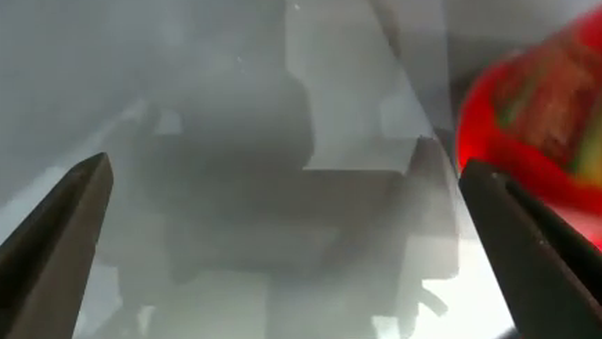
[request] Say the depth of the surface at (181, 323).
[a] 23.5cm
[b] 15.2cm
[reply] b
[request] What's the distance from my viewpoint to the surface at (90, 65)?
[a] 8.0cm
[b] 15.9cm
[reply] b
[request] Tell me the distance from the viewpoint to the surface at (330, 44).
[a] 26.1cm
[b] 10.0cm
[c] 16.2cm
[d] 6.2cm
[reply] c
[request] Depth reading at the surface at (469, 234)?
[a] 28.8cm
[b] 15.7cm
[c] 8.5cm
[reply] b
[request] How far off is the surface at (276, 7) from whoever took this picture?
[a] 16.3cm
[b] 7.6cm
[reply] a
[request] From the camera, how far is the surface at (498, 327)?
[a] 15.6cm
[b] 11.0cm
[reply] a
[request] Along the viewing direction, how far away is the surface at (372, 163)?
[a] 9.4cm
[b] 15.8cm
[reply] b
